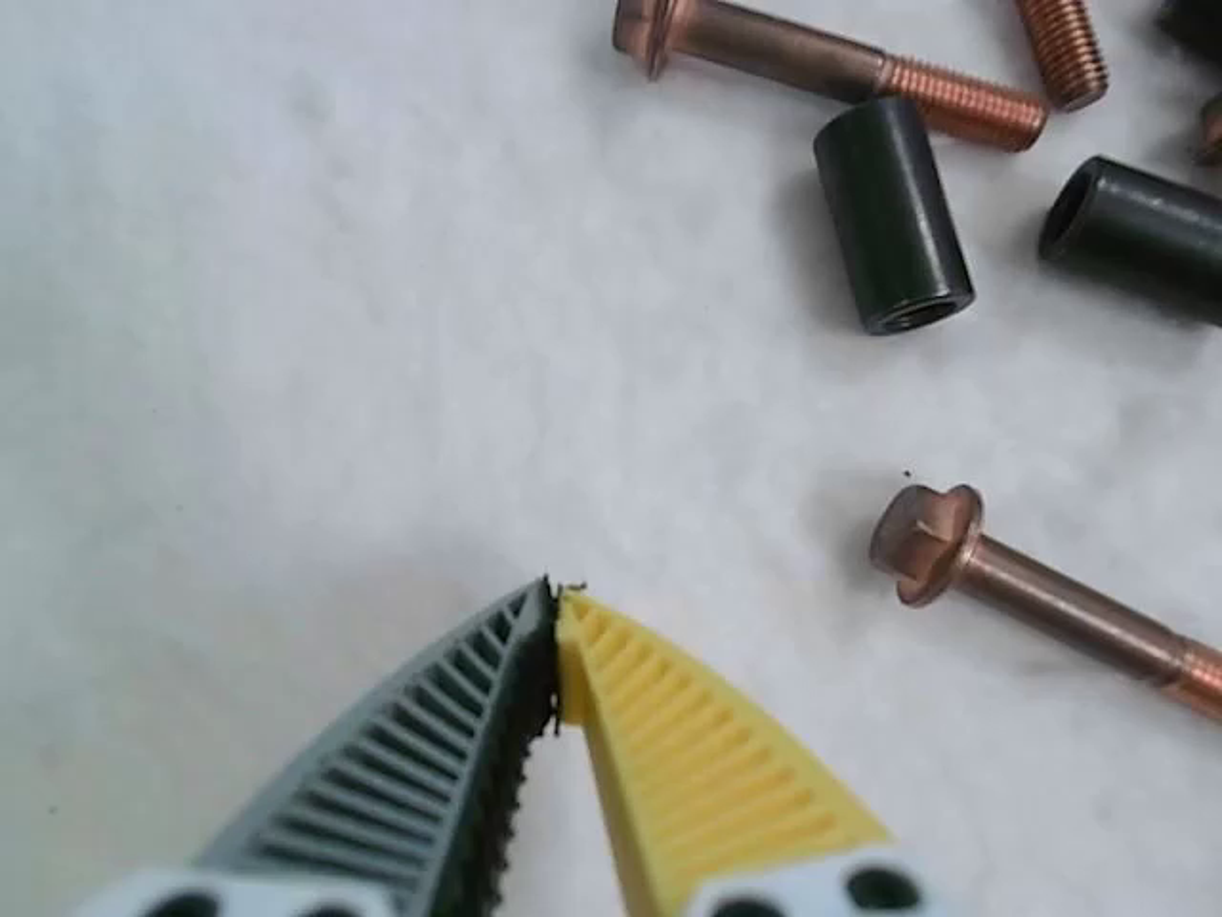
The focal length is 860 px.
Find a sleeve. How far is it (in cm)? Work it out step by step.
Pixel: (892, 214)
Edges: (856, 105), (923, 325)
Apparent span = √((923 − 856)² + (325 − 105)²) = 230 px
Physical span ≈ 3.5 cm
Depth = focal length × physical span / apparent span = 860 × 3.5 / 230 = 13.1 cm
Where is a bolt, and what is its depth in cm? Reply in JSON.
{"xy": [1041, 602], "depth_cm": 12.4}
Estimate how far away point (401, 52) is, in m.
0.153
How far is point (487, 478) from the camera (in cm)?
14.1
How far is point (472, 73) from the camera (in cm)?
15.2
